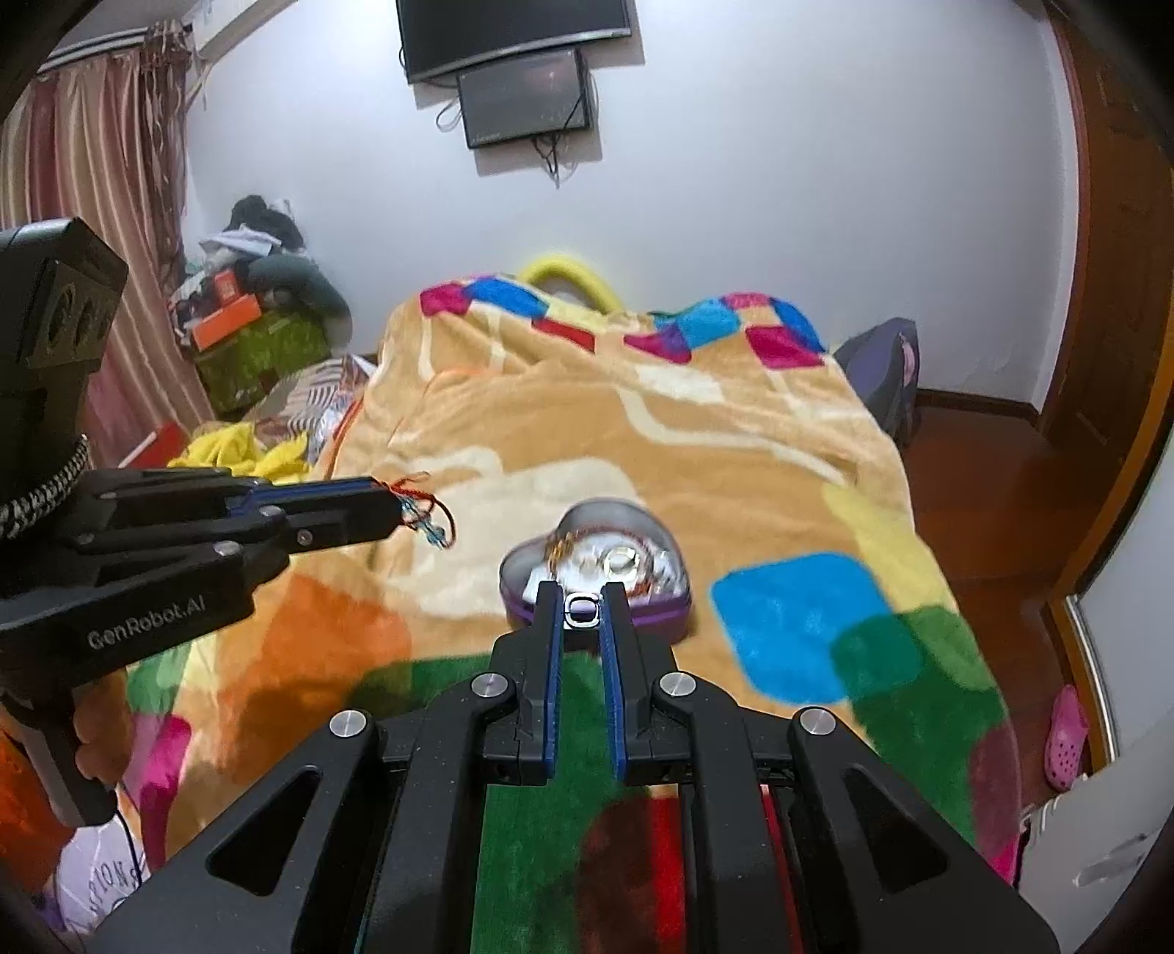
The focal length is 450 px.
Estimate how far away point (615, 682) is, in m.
0.08
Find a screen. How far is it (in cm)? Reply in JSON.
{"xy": [525, 96], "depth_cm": 96.9}
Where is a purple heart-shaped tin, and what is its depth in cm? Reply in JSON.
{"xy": [665, 613], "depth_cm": 21.0}
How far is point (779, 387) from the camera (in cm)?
58.3
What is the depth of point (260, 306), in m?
1.28
